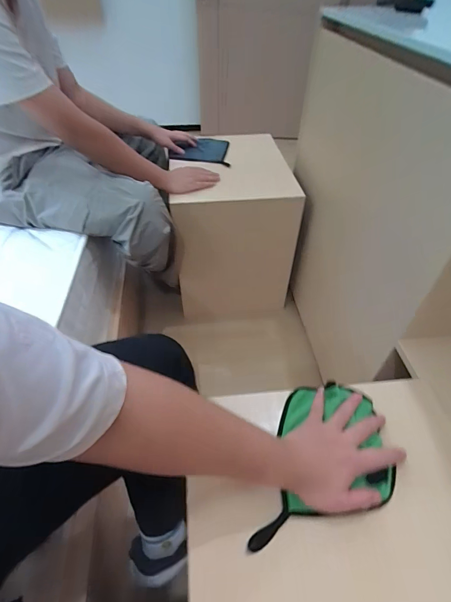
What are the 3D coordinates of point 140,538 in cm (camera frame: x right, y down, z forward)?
(-17.1, 47.8, 66.2)

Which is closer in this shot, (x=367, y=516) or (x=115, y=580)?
(x=367, y=516)

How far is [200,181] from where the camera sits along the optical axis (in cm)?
96.8

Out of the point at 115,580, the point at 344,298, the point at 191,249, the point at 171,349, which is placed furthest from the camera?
the point at 344,298

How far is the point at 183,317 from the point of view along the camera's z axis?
1.24 m

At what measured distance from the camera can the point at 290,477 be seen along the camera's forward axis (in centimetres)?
40.4

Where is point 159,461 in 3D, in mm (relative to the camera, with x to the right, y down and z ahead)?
(-71, 172, 354)

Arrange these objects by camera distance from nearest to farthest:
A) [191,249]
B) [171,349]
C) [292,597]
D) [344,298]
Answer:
1. [292,597]
2. [171,349]
3. [191,249]
4. [344,298]

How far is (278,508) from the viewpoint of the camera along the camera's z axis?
1.333 ft

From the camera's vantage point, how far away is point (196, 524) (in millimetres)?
404

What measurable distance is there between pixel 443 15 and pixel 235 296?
0.95 m

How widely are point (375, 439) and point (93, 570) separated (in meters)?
0.70

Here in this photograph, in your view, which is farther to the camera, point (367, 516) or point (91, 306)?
point (91, 306)

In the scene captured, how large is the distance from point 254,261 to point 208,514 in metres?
0.85

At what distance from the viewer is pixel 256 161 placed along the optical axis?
3.589 ft

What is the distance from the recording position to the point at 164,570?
2.212 ft

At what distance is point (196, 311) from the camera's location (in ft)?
4.06

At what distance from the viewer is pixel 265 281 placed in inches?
47.19

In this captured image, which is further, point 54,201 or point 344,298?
point 344,298

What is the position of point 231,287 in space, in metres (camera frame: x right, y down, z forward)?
(0.021, -0.051, 1.202)

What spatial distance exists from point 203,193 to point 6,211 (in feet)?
1.72

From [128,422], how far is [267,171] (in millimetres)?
997

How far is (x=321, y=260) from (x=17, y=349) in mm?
1027
